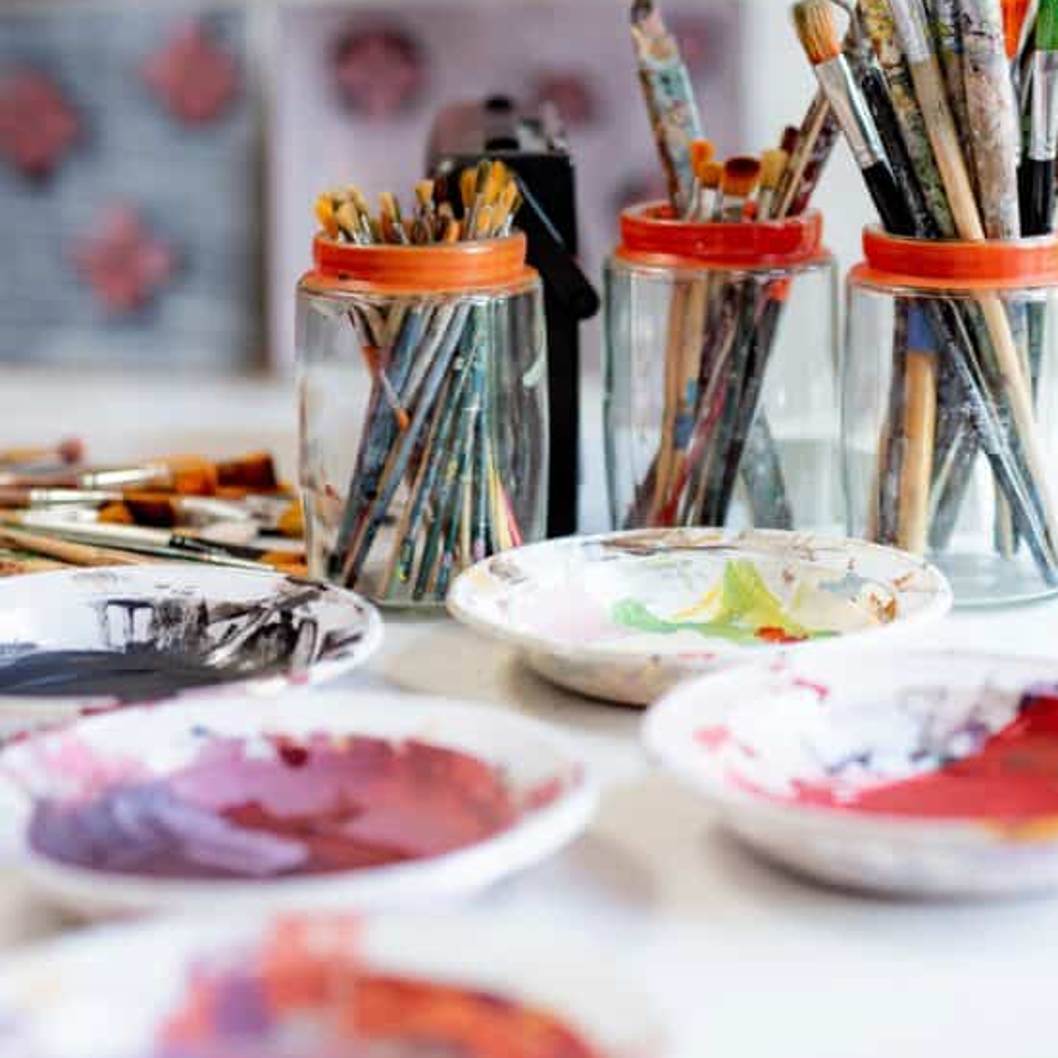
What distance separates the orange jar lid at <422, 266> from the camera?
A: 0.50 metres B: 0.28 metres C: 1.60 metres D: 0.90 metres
C: 1.60 metres
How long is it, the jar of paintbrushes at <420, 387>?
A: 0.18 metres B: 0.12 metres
A: 0.18 metres
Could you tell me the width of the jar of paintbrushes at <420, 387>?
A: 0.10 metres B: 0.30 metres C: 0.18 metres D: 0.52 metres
A: 0.10 metres
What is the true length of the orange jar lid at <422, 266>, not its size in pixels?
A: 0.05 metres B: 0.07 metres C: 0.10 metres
C: 0.10 metres
